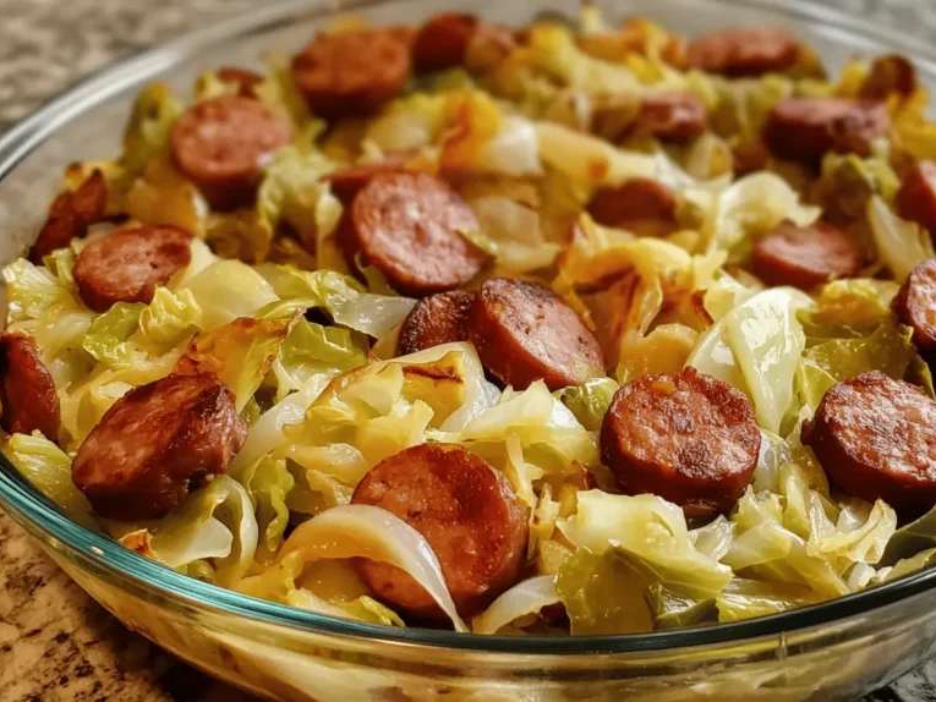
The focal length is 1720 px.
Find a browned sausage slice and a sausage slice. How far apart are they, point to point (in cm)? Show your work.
Browned sausage slice: pixel (447, 526), depth ≈ 32.7 cm
Sausage slice: pixel (158, 445), depth ≈ 33.2 cm
Offset across the image ≈ 5.8 cm
Depth offset = 33.2 − 32.7 = 0.5 cm
Total distance = √(offset across the image² + depth offset²) = √(5.8² + 0.5²) = 5.8 cm
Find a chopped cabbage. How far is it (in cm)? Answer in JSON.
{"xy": [372, 544], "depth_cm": 32.1}
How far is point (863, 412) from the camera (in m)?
0.36
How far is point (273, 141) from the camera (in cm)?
45.9
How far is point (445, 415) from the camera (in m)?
0.36
